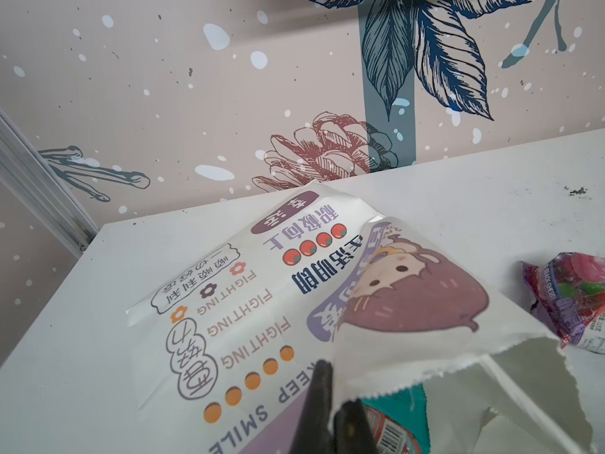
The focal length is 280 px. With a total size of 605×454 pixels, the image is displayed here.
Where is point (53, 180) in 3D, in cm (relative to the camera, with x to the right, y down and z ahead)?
(-41.5, -7.5, 51.7)

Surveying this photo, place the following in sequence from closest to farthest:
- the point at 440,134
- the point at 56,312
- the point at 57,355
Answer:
1. the point at 57,355
2. the point at 56,312
3. the point at 440,134

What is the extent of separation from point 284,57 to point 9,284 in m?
0.516

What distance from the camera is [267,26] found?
0.389 meters

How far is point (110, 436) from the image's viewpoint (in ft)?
0.962

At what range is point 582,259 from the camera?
234 millimetres

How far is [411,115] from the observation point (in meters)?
0.464

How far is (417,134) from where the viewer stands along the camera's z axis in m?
0.483

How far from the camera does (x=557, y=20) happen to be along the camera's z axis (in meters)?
0.376

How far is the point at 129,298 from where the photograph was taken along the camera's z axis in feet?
1.365

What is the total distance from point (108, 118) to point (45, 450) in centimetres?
39.3

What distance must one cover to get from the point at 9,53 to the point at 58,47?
0.207 feet

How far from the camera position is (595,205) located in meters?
0.346

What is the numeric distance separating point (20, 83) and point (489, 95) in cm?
71.2

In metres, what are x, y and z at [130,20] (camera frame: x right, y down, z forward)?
(-0.224, -0.256, 0.384)

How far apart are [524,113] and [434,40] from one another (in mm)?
220

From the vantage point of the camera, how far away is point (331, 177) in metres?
0.529

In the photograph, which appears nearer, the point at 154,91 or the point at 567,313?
the point at 567,313

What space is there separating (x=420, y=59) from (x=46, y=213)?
2.169 feet

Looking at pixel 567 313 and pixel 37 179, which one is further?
pixel 37 179

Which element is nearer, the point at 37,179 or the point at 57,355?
the point at 57,355

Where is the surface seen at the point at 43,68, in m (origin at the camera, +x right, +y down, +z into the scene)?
(-0.354, -0.206, 0.417)

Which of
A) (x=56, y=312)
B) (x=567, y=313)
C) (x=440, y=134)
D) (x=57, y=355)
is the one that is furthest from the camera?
(x=440, y=134)
